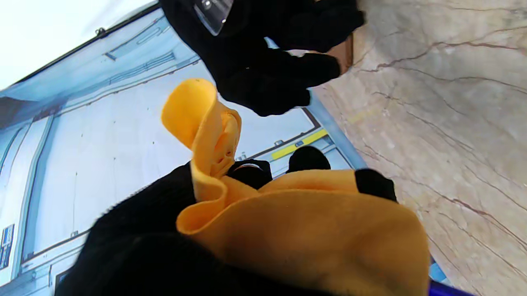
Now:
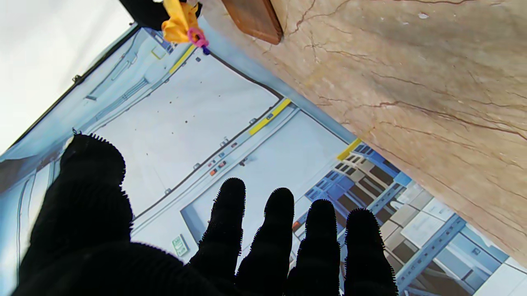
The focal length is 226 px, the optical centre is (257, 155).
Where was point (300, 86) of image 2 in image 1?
[344, 123]
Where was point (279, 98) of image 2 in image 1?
[314, 126]
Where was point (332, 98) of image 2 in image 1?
[384, 156]
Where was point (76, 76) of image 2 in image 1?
[100, 29]
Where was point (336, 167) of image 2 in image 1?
hidden
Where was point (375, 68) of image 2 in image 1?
[475, 166]
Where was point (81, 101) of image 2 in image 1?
[99, 57]
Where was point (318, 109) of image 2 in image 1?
[357, 154]
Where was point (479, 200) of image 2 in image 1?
out of view
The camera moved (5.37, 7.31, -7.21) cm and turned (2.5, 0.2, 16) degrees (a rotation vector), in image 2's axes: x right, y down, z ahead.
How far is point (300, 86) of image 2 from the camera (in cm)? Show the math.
Match in image 1: (344, 123)
Lens distortion: small
Without the rotation = (344, 123) rotated by (-2.5, -0.2, -16) degrees = (332, 111)
Disparity in x = 332 − 300 = 32 px
Pixels from centre = 332 − 257 = 75 px
Depth = (focal length × move right − pixels from centre × move ahead) / disparity = (226 × 5.37 − 75 × (-7.21)) / 32 = (1213.62 − (-540.75)) / 32 = 1754.37 / 32 = 54.8 cm
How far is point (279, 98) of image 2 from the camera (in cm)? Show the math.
Match in image 1: (314, 126)
Lens distortion: small
Without the rotation = (314, 126) rotated by (-2.5, -0.2, -16) degrees = (304, 122)
Disparity in x = 304 − 279 = 25 px
Pixels from centre = 304 − 257 = 47 px
Depth = (focal length × move right − pixels from centre × move ahead) / disparity = (226 × 5.37 − 47 × (-7.21)) / 25 = (1213.62 − (-338.87)) / 25 = 1552.49 / 25 = 62.1 cm
